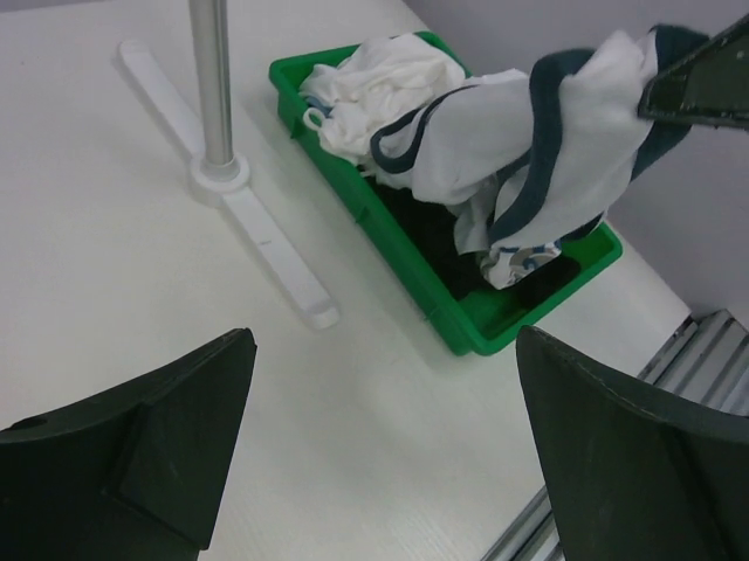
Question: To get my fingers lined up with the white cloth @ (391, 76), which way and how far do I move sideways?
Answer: Maybe 0.7 centimetres to the right.

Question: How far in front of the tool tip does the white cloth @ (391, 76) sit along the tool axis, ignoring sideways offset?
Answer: 38.4 centimetres more.

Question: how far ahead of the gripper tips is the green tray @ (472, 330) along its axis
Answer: The green tray: 14.3 centimetres.

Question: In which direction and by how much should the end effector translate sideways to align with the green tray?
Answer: Roughly 7.7 centimetres to the right for the green tray.

